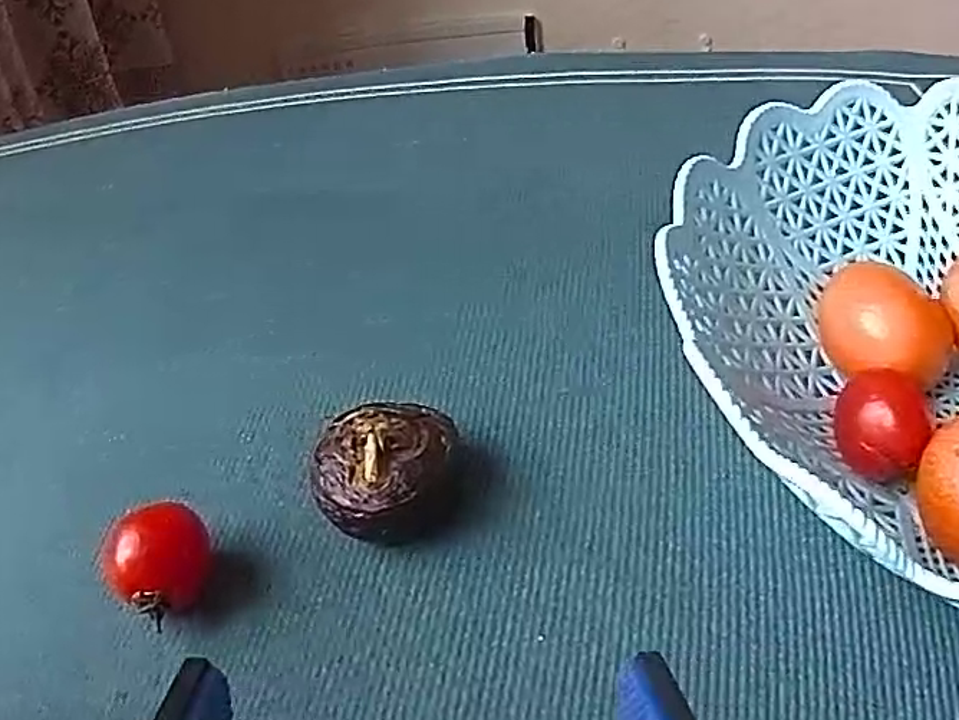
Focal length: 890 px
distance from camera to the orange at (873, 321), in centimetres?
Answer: 21.0 centimetres
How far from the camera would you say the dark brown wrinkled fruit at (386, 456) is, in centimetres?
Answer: 21.9 centimetres
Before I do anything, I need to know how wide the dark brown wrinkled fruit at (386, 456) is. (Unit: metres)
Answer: 0.038 metres
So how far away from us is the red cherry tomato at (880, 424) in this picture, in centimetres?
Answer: 19.6 centimetres
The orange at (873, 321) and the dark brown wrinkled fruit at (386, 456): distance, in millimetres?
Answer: 133 millimetres
